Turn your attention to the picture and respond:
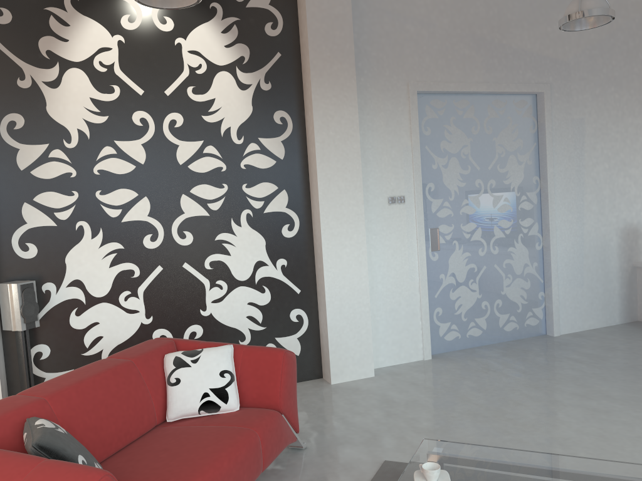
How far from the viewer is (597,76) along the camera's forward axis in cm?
577

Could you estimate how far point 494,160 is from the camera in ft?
18.0

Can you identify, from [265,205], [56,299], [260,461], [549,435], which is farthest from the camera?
[265,205]

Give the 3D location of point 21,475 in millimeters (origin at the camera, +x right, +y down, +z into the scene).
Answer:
(-994, 782, 1846)

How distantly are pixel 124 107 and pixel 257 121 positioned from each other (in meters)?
1.03

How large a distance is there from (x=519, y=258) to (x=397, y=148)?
1.78 m

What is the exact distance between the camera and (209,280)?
446cm

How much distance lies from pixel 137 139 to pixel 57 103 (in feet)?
1.96

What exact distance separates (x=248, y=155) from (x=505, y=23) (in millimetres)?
2865

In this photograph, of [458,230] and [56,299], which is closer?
[56,299]

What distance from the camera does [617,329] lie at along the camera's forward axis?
19.0 ft

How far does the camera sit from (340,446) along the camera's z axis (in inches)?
136

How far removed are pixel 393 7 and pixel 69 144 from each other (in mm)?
2965

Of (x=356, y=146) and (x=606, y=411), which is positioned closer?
(x=606, y=411)

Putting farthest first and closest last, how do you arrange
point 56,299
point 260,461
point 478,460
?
point 56,299
point 260,461
point 478,460

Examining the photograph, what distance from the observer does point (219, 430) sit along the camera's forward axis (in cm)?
283

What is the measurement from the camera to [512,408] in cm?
387

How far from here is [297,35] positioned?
4.64 m

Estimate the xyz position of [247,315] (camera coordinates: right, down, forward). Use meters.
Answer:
(-0.60, 0.62, 4.58)

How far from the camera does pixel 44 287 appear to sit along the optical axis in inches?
159

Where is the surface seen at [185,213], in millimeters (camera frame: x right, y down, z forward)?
(-1063, -210, 4376)

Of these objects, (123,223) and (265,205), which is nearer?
(123,223)

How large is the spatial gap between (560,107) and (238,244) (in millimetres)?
3559
